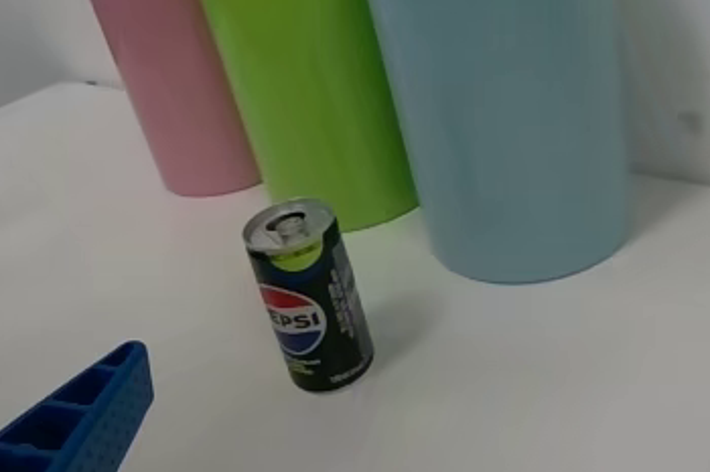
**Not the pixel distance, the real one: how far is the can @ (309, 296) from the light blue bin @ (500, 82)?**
~6.4 inches.

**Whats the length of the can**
~4.5 inches.

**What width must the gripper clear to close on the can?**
~2.0 inches.

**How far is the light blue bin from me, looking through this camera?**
~18.5 inches.

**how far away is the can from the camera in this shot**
~17.1 inches.

